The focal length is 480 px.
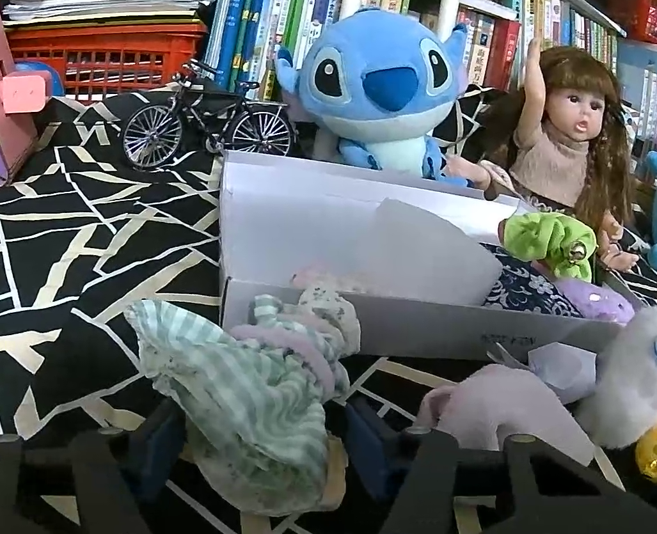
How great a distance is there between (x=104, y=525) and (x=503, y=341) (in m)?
0.218

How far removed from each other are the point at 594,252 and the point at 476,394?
255 mm

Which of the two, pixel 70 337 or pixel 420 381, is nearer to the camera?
pixel 70 337

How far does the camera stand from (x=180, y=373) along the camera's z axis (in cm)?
12.7

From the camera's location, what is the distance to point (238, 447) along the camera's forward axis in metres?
0.126

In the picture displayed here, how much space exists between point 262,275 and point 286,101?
254 mm

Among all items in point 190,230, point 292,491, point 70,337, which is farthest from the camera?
point 190,230

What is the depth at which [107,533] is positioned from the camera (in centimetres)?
5.6

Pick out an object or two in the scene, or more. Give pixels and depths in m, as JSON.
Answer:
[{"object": "blue Stitch plush", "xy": [374, 83], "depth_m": 0.369}, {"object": "purple plush", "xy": [598, 294], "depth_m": 0.277}, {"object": "green scrunchie", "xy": [553, 243], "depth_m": 0.324}, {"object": "doll", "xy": [566, 147], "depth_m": 0.472}, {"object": "model bicycle", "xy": [208, 125], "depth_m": 0.436}, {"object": "white box", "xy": [400, 329], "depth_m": 0.222}]

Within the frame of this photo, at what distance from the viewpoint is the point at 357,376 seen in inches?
8.38

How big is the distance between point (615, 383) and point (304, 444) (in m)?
0.156

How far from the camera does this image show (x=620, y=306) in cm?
27.6

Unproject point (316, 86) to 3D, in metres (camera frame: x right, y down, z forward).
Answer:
(-0.008, -0.157, 0.395)

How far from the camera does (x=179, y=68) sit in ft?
1.374

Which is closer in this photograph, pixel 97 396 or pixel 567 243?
pixel 97 396

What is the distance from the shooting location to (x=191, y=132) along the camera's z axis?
0.435 metres

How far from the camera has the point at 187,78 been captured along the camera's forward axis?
40.5 centimetres

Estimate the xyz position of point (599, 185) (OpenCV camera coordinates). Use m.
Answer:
(0.310, -0.095, 0.475)
